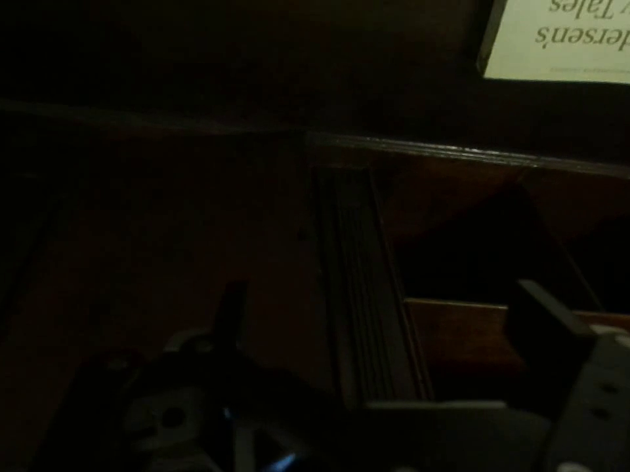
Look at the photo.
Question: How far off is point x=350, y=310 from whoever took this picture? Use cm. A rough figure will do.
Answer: 26 cm

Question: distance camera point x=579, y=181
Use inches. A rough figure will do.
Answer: 15 in

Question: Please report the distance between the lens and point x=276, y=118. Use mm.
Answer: 334 mm

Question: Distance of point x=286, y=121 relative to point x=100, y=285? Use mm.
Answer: 169 mm

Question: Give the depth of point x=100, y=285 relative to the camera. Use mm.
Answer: 237 mm

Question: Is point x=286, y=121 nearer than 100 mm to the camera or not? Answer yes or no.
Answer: No

